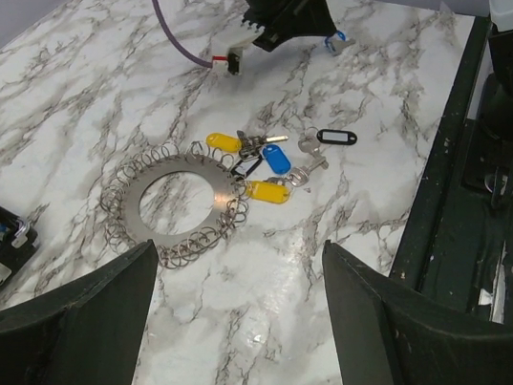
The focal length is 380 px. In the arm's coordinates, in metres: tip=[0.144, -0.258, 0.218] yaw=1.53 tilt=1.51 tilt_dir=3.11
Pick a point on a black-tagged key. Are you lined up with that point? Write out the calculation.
Black-tagged key: pixel (333, 138)
Where the gripper would land if lowered straight down: (268, 372)
Offset right in the image ≈ 0.086 m
Offset up in the image ≈ 0.261 m
Image right, in the arm's axes = (cos(yaw), sin(yaw)) = (cos(1.53), sin(1.53)) = (0.041, 0.999)
Image up, in the arm's axes = (-sin(yaw), cos(yaw)) = (-0.999, 0.041)
Move = offset right * image right + offset up * image up = 0.086 * (0.041, 0.999) + 0.261 * (-0.999, 0.041) = (-0.257, 0.097) m
Goal = tip + move = (0.144, -0.258) + (-0.257, 0.097) = (-0.113, -0.161) m
Distance to move = sqrt((-0.257)^2 + 0.097^2) = 0.275 m
Lined up (within 0.02 m)? 0.275 >= 0.02, so no
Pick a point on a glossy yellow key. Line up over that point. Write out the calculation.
Glossy yellow key: pixel (229, 143)
Where the gripper would land if lowered straight down: (268, 372)
Offset right in the image ≈ -0.041 m
Offset up in the image ≈ 0.261 m
Image right, in the arm's axes = (cos(yaw), sin(yaw)) = (cos(1.53), sin(1.53)) = (0.041, 0.999)
Image up, in the arm's axes = (-sin(yaw), cos(yaw)) = (-0.999, 0.041)
Move = offset right * image right + offset up * image up = -0.041 * (0.041, 0.999) + 0.261 * (-0.999, 0.041) = (-0.262, -0.030) m
Goal = tip + move = (0.144, -0.258) + (-0.262, -0.030) = (-0.118, -0.288) m
Distance to move = sqrt((-0.262)^2 + (-0.030)^2) = 0.264 m
Lined up to begin with (within 0.02 m)? 0.264 >= 0.02, so no
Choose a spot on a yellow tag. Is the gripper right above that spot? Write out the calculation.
Yellow tag: pixel (266, 191)
Where the gripper would land if lowered straight down: (268, 372)
Offset right in the image ≈ 0.002 m
Offset up in the image ≈ 0.186 m
Image right, in the arm's axes = (cos(yaw), sin(yaw)) = (cos(1.53), sin(1.53)) = (0.041, 0.999)
Image up, in the arm's axes = (-sin(yaw), cos(yaw)) = (-0.999, 0.041)
Move = offset right * image right + offset up * image up = 0.002 * (0.041, 0.999) + 0.186 * (-0.999, 0.041) = (-0.186, 0.010) m
Goal = tip + move = (0.144, -0.258) + (-0.186, 0.010) = (-0.042, -0.248) m
Distance to move = sqrt((-0.186)^2 + 0.010^2) = 0.186 m
Lined up (within 0.02 m)? 0.186 >= 0.02, so no
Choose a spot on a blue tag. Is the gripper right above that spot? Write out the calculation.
Blue tag: pixel (274, 155)
Where the gripper would land if lowered straight down: (268, 372)
Offset right in the image ≈ 0.013 m
Offset up in the image ≈ 0.238 m
Image right, in the arm's axes = (cos(yaw), sin(yaw)) = (cos(1.53), sin(1.53)) = (0.041, 0.999)
Image up, in the arm's axes = (-sin(yaw), cos(yaw)) = (-0.999, 0.041)
Move = offset right * image right + offset up * image up = 0.013 * (0.041, 0.999) + 0.238 * (-0.999, 0.041) = (-0.237, 0.023) m
Goal = tip + move = (0.144, -0.258) + (-0.237, 0.023) = (-0.093, -0.235) m
Distance to move = sqrt((-0.237)^2 + 0.023^2) = 0.238 m
Lined up (within 0.02 m)? 0.238 >= 0.02, so no
